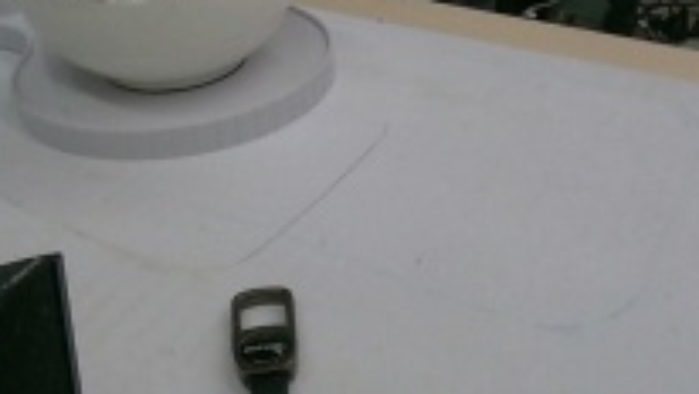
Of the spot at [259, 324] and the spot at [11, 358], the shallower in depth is the spot at [11, 358].
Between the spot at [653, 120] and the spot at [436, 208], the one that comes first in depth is the spot at [436, 208].
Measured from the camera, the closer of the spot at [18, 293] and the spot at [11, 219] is the spot at [18, 293].
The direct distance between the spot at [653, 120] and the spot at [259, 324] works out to 21.2 centimetres.
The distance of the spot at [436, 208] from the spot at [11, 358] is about 23.2 centimetres.
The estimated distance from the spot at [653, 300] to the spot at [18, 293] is 21.8 centimetres.
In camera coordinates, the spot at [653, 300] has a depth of 24.6 centimetres.
